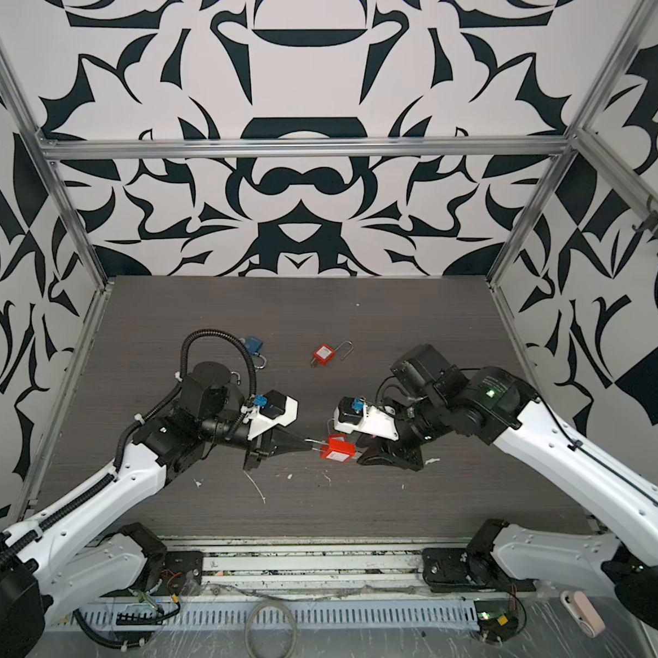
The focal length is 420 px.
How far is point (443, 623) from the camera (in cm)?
70.9
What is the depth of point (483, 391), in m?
0.49
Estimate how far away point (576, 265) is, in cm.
96.9
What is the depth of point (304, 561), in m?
0.78
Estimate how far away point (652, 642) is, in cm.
69.3
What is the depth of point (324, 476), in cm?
87.4
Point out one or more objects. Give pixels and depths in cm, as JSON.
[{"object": "blue padlock", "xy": [252, 345], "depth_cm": 107.8}, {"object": "pink white clip", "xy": [577, 603], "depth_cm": 69.5}, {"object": "white slotted cable duct", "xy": [132, 613], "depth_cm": 74.0}, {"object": "small circuit board", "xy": [498, 619], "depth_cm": 71.5}, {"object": "coiled grey cable", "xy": [291, 616], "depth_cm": 71.2}, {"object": "aluminium frame crossbar", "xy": [549, 148], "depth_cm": 98.1}]
